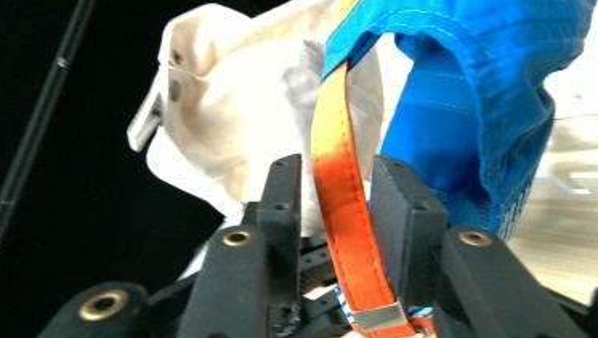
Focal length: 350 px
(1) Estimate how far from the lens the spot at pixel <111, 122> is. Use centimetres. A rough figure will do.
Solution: 114 centimeters.
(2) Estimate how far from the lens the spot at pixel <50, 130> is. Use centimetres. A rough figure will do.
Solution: 105 centimeters.
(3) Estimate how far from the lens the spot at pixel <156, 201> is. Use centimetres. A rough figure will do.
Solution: 123 centimeters.
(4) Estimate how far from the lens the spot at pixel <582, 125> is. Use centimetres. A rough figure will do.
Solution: 24 centimeters.
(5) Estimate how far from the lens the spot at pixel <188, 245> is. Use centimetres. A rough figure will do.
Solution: 129 centimeters.
